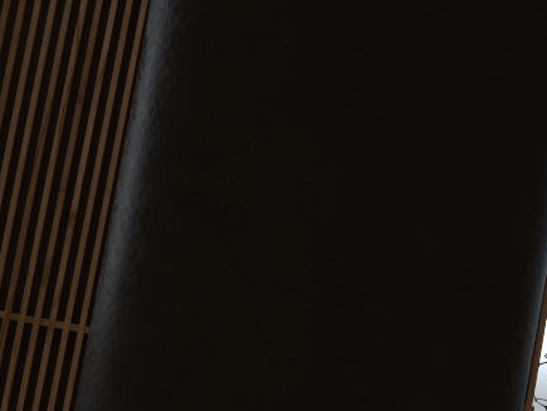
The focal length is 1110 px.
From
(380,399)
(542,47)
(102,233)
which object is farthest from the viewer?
(102,233)

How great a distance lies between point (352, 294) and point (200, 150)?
123mm

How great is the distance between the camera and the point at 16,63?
6.24m

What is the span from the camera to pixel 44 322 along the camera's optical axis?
603 cm

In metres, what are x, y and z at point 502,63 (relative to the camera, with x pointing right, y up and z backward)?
(0.13, 0.08, -0.65)

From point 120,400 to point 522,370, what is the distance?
0.81 ft

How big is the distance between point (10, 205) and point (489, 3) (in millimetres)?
5652

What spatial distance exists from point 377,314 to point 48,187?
565cm

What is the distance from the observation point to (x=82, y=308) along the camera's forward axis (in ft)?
20.0

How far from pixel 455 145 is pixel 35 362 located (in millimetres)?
5652

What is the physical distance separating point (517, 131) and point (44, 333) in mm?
5628

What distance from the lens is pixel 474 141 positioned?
0.64 meters

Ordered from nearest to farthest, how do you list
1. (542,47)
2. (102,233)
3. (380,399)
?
1. (380,399)
2. (542,47)
3. (102,233)

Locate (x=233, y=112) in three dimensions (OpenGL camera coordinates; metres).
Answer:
(-0.02, 0.05, -0.64)

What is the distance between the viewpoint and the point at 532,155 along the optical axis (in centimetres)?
67

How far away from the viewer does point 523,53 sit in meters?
0.66

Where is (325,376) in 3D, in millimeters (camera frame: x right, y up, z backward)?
(28, -93, -604)

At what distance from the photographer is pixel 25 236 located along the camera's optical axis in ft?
20.0

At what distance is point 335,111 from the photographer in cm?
62

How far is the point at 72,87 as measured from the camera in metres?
6.25

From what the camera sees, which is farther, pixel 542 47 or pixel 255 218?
pixel 542 47

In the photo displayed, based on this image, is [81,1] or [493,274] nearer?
[493,274]

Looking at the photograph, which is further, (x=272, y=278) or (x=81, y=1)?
(x=81, y=1)
